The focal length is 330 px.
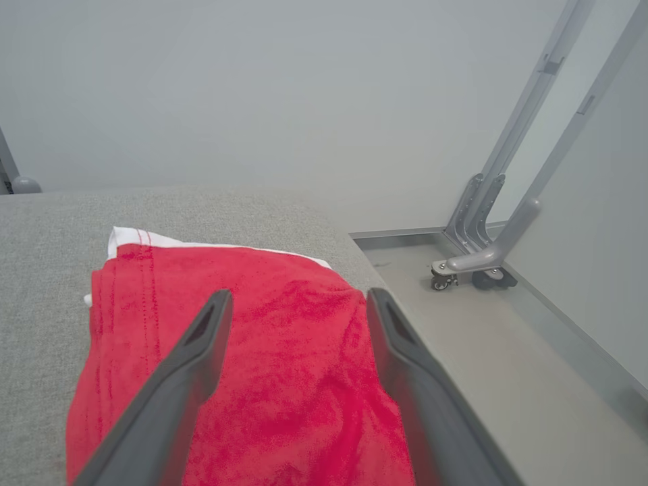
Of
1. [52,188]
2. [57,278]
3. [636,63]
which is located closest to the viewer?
[57,278]

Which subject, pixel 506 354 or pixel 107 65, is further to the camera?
pixel 506 354

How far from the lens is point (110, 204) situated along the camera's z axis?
0.282 m

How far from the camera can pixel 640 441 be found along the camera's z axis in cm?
60.9

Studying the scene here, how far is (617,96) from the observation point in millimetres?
615

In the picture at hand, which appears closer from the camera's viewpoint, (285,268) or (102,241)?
(285,268)

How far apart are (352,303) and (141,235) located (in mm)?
119

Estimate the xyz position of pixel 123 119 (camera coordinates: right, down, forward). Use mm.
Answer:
(-319, -197, 518)

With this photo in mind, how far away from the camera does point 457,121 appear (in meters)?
0.758

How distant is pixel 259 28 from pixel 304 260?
1.525ft

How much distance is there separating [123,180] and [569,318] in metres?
0.902

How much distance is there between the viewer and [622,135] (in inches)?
24.15

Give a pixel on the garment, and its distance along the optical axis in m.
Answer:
(267, 351), 0.143 m

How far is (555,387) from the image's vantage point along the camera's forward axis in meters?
0.665

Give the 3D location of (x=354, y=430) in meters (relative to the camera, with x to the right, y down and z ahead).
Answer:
(0.013, 0.080, 0.137)

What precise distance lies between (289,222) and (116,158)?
41.2cm

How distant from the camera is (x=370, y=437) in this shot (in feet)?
0.454

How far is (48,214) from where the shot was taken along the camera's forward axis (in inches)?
9.88
